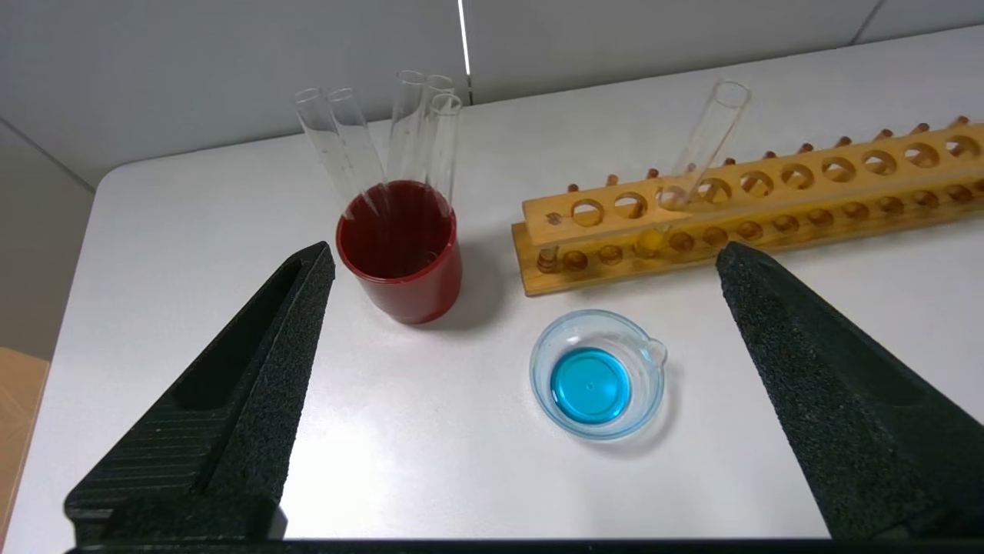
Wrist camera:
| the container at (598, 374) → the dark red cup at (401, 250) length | 18 centimetres |
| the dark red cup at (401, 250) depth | 40 centimetres |
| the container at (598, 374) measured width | 10 centimetres |
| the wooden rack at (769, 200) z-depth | 33 centimetres |
